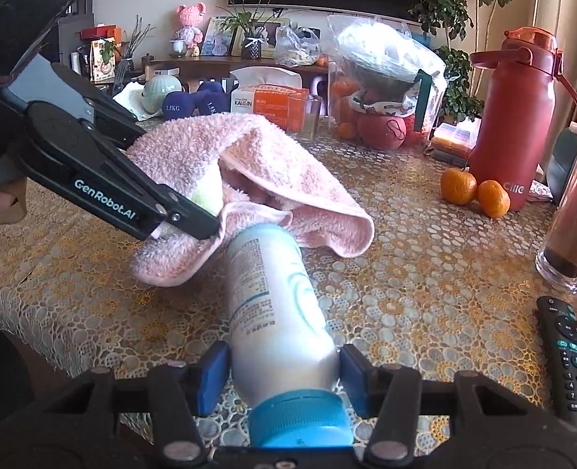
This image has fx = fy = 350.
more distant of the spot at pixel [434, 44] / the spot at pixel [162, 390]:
the spot at pixel [434, 44]
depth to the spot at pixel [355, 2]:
158 cm
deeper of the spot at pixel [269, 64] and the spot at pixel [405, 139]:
the spot at pixel [269, 64]
